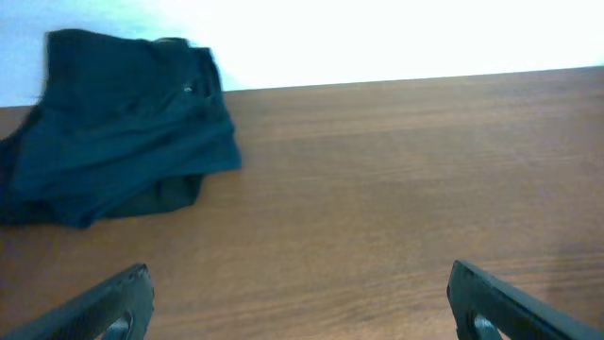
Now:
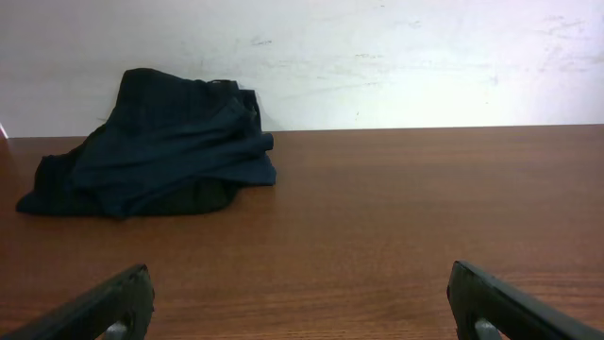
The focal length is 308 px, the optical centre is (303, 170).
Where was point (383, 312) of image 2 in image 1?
[347, 314]
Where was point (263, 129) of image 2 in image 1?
[225, 90]
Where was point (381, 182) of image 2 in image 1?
[351, 158]
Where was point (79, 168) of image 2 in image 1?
[20, 178]
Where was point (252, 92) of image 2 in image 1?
[206, 50]
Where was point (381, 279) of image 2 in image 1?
[346, 278]
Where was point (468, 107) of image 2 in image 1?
[446, 56]
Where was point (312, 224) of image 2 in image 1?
[281, 217]
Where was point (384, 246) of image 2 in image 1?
[350, 240]
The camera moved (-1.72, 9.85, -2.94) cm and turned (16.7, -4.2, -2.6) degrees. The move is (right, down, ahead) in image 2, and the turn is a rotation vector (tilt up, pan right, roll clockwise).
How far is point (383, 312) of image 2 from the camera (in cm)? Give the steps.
Match in image 1: (347, 314)
Lens distortion: small
With the camera's turn undone = (347, 314) rotated by (-16.7, 4.2, 2.6) degrees = (372, 452)
Disparity in y = 452 − 312 = 140 px
Pixels from centre = 452 − 170 = 282 px
Depth = (focal length × move down − pixels from centre × move ahead) / disparity = (308 × 9.85 − 282 × (-2.94)) / 140 = (3033.8 − (-829.08)) / 140 = 3862.88 / 140 = 27.6 cm
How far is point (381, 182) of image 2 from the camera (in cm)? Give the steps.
Match in image 1: (351, 158)
Lens distortion: small
With the camera's turn undone = (351, 158) rotated by (-16.7, 4.2, 2.6) degrees = (375, 253)
Disparity in y = 253 − 182 = 71 px
Pixels from centre = 253 − 170 = 83 px
Depth = (focal length × move down − pixels from centre × move ahead) / disparity = (308 × 9.85 − 83 × (-2.94)) / 71 = (3033.8 − (-244.02)) / 71 = 3277.82 / 71 = 46.2 cm
